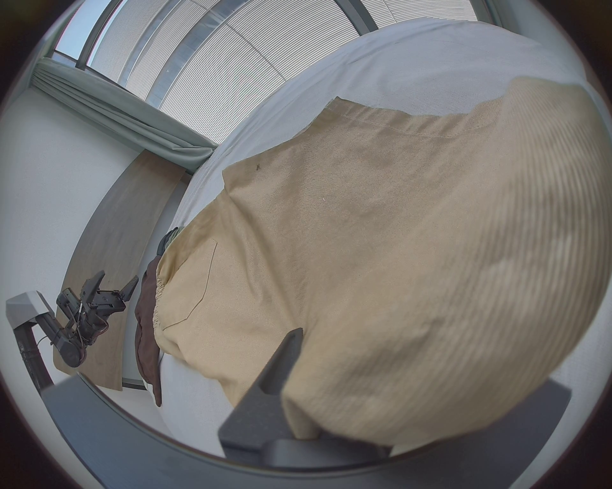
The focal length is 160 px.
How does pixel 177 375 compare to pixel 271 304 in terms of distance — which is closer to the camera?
pixel 271 304

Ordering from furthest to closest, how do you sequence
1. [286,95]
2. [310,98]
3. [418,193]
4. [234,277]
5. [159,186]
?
[159,186] > [286,95] > [310,98] > [234,277] > [418,193]

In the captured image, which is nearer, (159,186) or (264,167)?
(264,167)

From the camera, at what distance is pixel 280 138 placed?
0.837 feet

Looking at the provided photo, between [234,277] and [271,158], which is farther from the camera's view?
[271,158]

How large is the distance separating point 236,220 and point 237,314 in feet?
0.348

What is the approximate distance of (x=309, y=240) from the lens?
0.127 m

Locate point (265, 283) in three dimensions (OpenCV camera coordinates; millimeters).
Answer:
(-35, 33, 140)

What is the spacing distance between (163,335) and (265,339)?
20.6 centimetres

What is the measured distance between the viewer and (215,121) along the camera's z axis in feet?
2.978

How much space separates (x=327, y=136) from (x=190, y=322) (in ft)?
0.905

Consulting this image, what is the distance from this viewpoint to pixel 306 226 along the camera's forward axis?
12.7 cm

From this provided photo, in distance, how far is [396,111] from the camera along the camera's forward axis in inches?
4.25

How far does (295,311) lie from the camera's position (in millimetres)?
124

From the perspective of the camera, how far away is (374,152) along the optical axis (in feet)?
0.378

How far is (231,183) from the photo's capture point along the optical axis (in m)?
0.181

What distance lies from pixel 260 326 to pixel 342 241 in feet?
0.320

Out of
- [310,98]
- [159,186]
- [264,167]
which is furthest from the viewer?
[159,186]

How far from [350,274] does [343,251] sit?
0.019 meters

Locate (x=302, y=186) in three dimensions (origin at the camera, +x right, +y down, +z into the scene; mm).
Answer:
(-3, -55, 149)

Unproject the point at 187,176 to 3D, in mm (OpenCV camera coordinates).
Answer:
(-939, -549, 1096)

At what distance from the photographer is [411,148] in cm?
11.3

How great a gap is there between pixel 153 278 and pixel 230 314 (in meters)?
0.421
